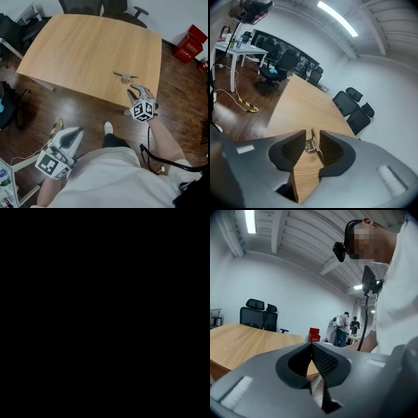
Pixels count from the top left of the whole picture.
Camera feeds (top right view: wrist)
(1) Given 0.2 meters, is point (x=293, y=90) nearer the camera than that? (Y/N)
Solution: N
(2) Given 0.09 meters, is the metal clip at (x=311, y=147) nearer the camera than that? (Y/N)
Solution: N
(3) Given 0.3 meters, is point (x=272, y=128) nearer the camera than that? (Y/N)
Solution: Y
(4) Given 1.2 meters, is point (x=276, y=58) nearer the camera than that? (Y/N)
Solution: N
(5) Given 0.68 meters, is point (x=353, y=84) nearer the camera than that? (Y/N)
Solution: N
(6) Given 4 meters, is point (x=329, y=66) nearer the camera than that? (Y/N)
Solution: Y
